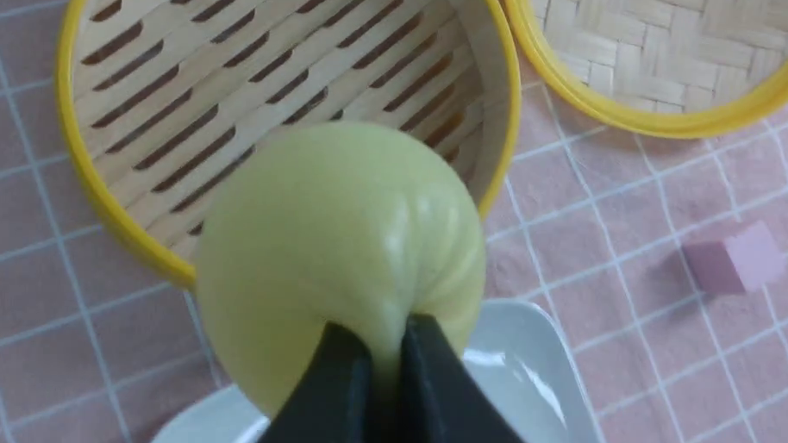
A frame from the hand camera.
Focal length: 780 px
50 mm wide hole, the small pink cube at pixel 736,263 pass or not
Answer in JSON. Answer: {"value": true}
